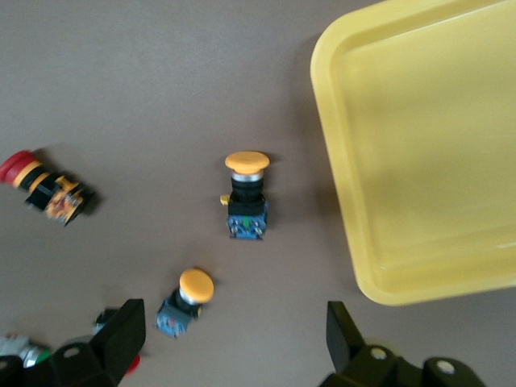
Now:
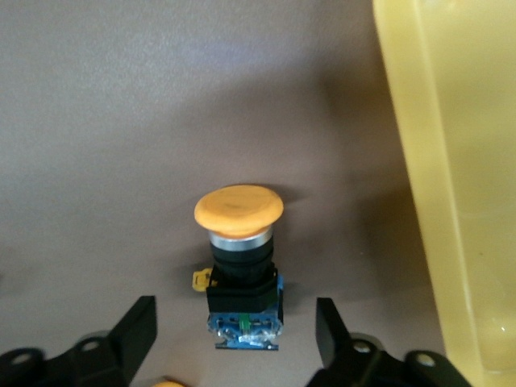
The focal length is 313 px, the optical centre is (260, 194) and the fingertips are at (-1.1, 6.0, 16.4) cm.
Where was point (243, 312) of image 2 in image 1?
[245, 216]
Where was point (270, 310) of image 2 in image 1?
[260, 216]
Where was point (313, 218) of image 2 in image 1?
[285, 172]
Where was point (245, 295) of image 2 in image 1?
[247, 206]
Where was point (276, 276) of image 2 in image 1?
[264, 200]
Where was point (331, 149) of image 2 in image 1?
[296, 135]
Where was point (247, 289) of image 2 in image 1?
[248, 203]
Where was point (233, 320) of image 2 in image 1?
[240, 221]
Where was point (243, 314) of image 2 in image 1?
[246, 217]
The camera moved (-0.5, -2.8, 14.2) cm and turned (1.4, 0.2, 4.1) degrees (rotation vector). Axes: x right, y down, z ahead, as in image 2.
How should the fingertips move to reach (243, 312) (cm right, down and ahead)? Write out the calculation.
Match in image 1: (245, 216)
Lens distortion: small
Corrected for the turn = (245, 216) rotated by (-1.4, -0.2, -4.1) degrees = (246, 225)
Disparity in y = 225 - 312 = -87 px
Pixels from centre = 225 - 194 = 31 px
Depth = (focal length * move down - pixels from centre * move ahead) / disparity = (313 * (-2.8) - 31 * 14.2) / (-87) = (-876.4 - 440.2) / (-87) = -1316.6 / (-87) = 15.1 cm
Right of the camera = (x - centre x) * depth / focal length = (243 - 260) * 15.1 / 313 = -0.8 cm
Down from the camera = (y - centre y) * depth / focal length = (312 - 194) * 15.1 / 313 = 5.7 cm
From the fingertips = (right, down, depth) - fingertips = (-0.8, 5.7, 15.1) - (-1.1, 6.0, 16.4) = (0.3, -0.3, -1.3) cm
Between the fingers? yes
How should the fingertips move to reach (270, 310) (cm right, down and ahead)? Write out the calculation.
Match in image 1: (260, 216)
Lens distortion: small
Corrected for the turn = (260, 216) rotated by (-1.4, -0.2, -4.1) degrees = (261, 224)
Disparity in y = 224 - 310 = -86 px
Pixels from centre = 224 - 194 = 30 px
Depth = (focal length * move down - pixels from centre * move ahead) / disparity = (313 * (-2.8) - 30 * 14.2) / (-86) = (-876.4 - 426) / (-86) = -1302.4 / (-86) = 15.1 cm
Right of the camera = (x - centre x) * depth / focal length = (270 - 260) * 15.1 / 313 = 0.5 cm
Down from the camera = (y - centre y) * depth / focal length = (310 - 194) * 15.1 / 313 = 5.6 cm
From the fingertips = (right, down, depth) - fingertips = (0.5, 5.6, 15.1) - (-1.1, 6.0, 16.4) = (1.6, -0.4, -1.3) cm
Between the fingers? yes
